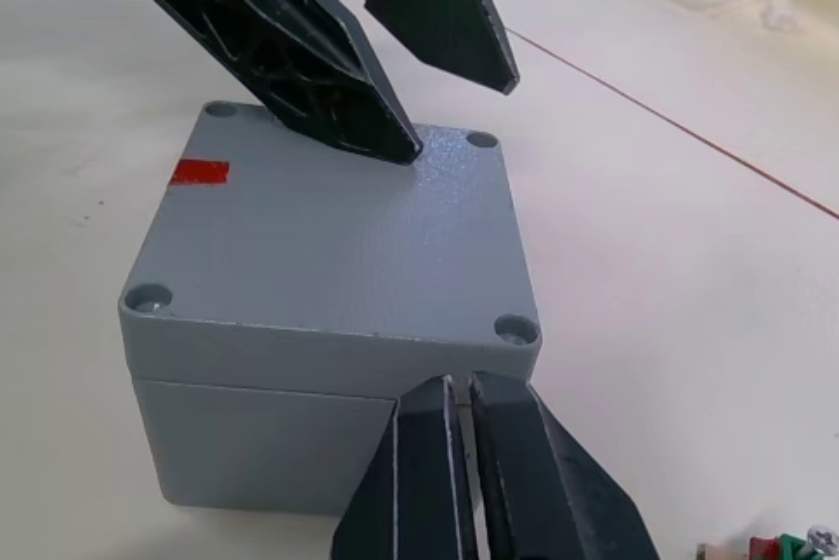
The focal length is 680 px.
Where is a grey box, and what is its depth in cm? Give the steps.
Position in the image: (311, 278)
Endpoints: (122, 299), (537, 324)
Size in pixels = √((537 − 122)² + (324 − 299)²) = 416 px
Real size ≈ 6.4 cm
Depth = focal length × real size / size in pixels = 680 × 6.4 / 416 = 10.5 cm
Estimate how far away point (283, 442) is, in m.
0.117
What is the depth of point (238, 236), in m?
0.116
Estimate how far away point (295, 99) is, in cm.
14.8
